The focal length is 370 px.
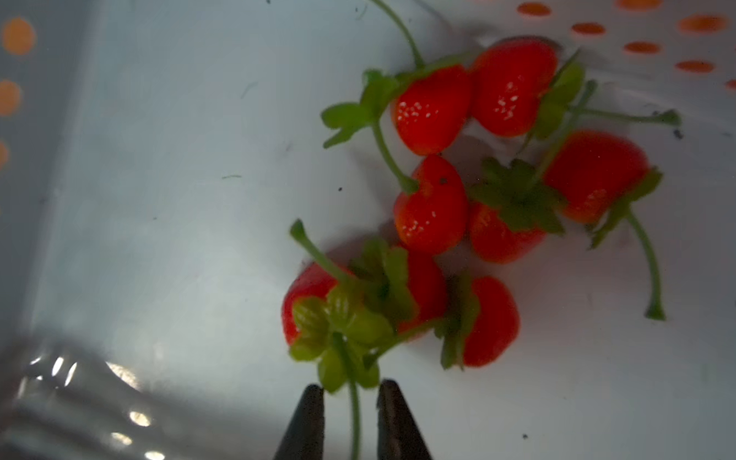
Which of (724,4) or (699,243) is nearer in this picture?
(724,4)

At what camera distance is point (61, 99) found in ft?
0.342

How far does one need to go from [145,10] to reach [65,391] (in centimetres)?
11.7

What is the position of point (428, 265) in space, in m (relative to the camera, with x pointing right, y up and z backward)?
(0.018, -0.009, -0.111)

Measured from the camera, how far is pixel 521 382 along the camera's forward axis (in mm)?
131

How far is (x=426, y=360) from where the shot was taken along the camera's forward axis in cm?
12.8

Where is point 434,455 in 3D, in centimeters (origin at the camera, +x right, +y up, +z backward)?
(2.2, -7.1, -13.4)

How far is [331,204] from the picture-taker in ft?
0.385

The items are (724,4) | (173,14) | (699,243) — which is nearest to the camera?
(724,4)

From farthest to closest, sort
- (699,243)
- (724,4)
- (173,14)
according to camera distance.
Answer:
(699,243) → (173,14) → (724,4)

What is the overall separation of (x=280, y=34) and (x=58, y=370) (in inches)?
4.90

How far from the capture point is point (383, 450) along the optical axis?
9.1 centimetres

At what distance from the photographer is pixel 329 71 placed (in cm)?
10.9

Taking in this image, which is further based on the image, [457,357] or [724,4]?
[457,357]

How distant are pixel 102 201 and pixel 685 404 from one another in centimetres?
20.3

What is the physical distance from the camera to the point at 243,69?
108 millimetres

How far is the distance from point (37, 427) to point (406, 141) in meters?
0.149

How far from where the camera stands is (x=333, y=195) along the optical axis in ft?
0.384

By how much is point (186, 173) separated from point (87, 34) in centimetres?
4.8

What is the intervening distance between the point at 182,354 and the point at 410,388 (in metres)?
0.076

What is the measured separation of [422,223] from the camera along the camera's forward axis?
105 millimetres

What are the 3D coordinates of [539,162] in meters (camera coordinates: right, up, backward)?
(0.054, 0.020, -0.117)
